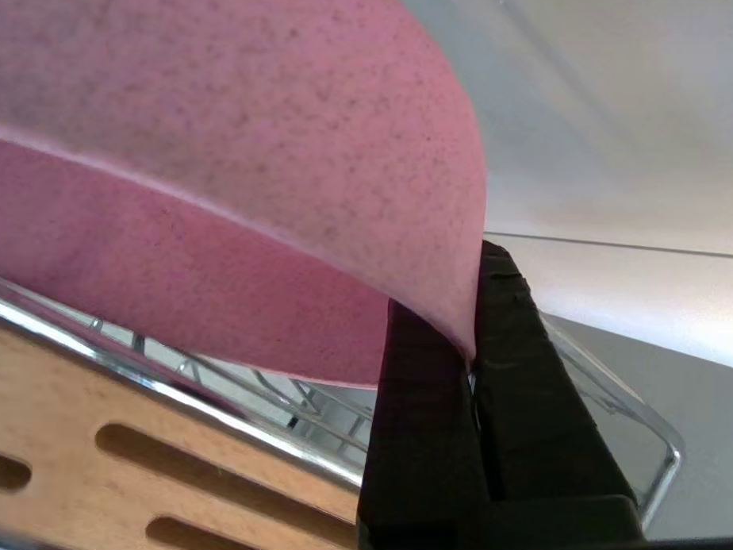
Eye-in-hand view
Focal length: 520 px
depth of the surface at (x=55, y=469) = 13.7cm
range to the wooden strip seen at (x=104, y=434) = 14.0cm
closer to viewer the surface at (x=120, y=436) vs the surface at (x=698, y=416) = the surface at (x=120, y=436)
estimated depth of the surface at (x=3, y=486) = 13.4cm
the surface at (x=73, y=355) depth = 13.3cm
